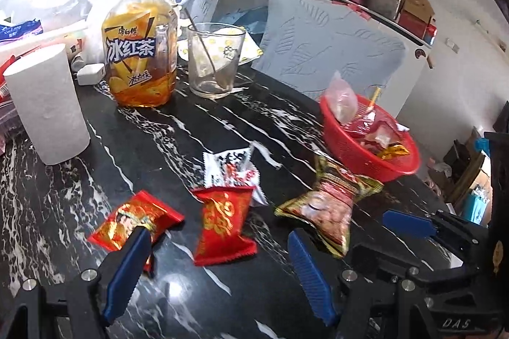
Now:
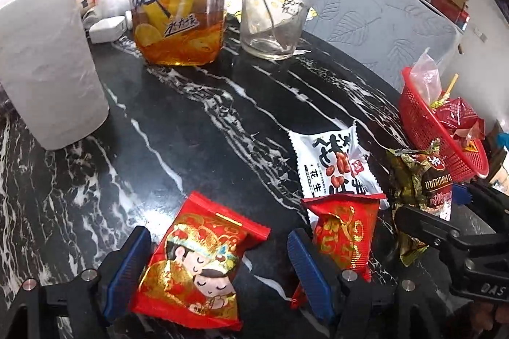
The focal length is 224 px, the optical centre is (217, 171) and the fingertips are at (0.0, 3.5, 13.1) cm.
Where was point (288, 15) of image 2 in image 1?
[227, 60]
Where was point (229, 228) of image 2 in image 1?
[154, 209]
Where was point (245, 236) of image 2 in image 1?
[162, 214]
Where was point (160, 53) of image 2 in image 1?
[127, 98]
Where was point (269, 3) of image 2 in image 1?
[211, 52]
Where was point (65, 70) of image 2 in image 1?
[62, 111]
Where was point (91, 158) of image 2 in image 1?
[77, 171]
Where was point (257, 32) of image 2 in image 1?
[205, 75]
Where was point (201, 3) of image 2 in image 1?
[152, 62]
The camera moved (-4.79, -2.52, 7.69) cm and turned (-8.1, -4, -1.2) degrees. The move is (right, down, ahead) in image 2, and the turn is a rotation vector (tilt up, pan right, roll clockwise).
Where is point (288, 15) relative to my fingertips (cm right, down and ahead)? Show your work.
Same point in image 1: (227, 60)
Lens distortion: too large to triangulate
Estimated depth ~ 18.7 cm
Right of the camera ~ 7.5 cm
Down from the camera ~ -16.5 cm
Offset = (right, down, depth) - fingertips = (7.5, -16.5, 18.7) - (0.0, 3.5, 13.1) = (7.5, -20.0, 5.6) cm
Is that point where the fingertips would close? no
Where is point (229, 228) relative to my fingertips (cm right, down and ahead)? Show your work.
Same point in image 1: (154, 209)
Lens distortion: too large to triangulate
Estimated depth ~ 11.4 cm
Right of the camera = (x - centre x) * depth / focal length = (229 - 217) * 11.4 / 224 = 0.6 cm
Down from the camera = (y - centre y) * depth / focal length = (228 - 171) * 11.4 / 224 = 2.9 cm
Offset = (right, down, depth) - fingertips = (0.6, 2.9, 11.4) - (0.0, 3.5, 13.1) = (0.6, -0.6, -1.7) cm
Is that point where the fingertips would close? yes
